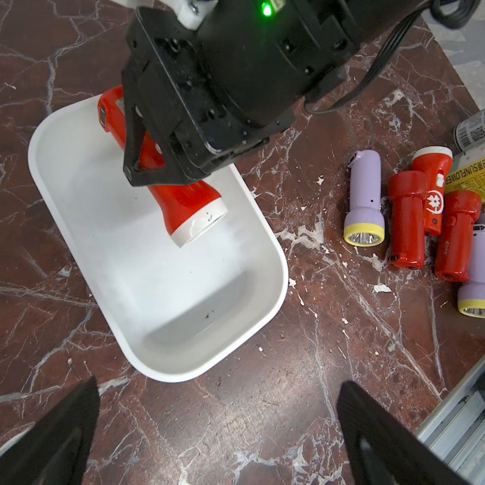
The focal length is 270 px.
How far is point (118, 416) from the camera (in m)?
0.256
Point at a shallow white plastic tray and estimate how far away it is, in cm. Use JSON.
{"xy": [185, 302], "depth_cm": 29.3}
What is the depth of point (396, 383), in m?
0.339
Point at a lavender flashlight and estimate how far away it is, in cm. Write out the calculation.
Position in the image: (363, 223)
Endpoints: (364, 150), (364, 246)
Span in the image = 246 - 150 = 96 px
True span ≈ 12.5 cm
Distance from the camera = focal length * true span / span in the image = 270 * 12.5 / 96 = 35.2 cm
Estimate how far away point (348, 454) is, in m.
0.089
